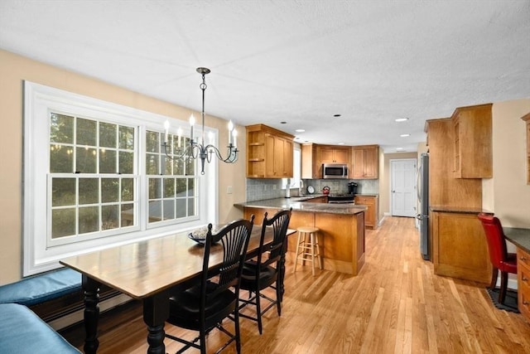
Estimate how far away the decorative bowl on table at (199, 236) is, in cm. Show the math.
Opposite edges: (188, 235), (206, 235)
Actual size ~ 15.8 cm
Size in pixels = 206 - 188 = 18 px
Focal length ~ 250 px
Distance from the camera = focal length * actual size / size in pixels = 250 * 15.8 / 18 = 219.4 cm
